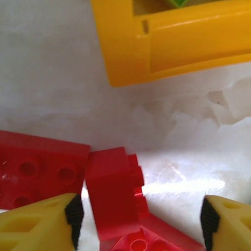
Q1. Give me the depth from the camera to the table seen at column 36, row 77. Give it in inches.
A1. 4.2 inches.

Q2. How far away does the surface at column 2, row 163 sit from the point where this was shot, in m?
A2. 0.094 meters.

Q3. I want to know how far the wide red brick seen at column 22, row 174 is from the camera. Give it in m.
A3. 0.093 meters.

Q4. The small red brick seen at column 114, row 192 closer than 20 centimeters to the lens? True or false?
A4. True.

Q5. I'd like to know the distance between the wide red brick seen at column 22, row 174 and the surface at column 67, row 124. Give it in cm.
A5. 3.2 centimeters.

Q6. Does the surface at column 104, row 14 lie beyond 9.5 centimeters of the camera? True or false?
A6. False.

